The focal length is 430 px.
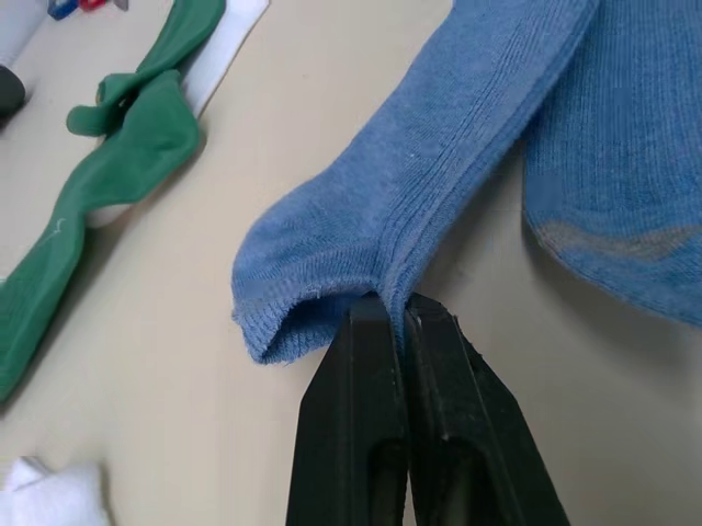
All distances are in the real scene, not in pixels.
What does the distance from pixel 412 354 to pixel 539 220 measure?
53mm

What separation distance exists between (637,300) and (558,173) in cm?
4.2

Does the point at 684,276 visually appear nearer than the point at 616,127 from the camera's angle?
Yes

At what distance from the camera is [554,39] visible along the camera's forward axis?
12.1 centimetres

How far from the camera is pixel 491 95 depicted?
0.12 m

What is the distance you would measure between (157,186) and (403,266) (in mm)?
163

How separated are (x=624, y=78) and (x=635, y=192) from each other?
0.120 ft

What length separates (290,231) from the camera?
134 millimetres

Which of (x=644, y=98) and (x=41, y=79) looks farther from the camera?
(x=41, y=79)

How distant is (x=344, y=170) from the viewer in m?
0.15

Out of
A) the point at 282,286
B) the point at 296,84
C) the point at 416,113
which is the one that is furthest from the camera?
the point at 296,84

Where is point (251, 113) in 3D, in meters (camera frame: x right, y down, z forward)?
(-0.049, -0.072, 0.216)

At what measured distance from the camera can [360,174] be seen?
0.14 meters

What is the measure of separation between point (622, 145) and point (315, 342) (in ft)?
0.29

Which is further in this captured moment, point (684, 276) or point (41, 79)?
point (41, 79)

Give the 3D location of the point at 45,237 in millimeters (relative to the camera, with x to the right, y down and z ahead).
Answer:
(-166, -11, 236)

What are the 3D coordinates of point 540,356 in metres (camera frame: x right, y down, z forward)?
(0.043, 0.022, 0.098)

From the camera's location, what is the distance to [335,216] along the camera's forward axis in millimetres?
132

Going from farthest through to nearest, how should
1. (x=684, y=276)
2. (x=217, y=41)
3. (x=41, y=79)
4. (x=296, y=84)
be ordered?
(x=41, y=79) > (x=217, y=41) > (x=296, y=84) > (x=684, y=276)

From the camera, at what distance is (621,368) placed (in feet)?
0.29

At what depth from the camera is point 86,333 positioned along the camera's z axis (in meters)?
0.20

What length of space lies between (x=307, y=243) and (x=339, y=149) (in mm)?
57

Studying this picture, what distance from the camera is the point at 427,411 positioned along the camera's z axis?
62 mm
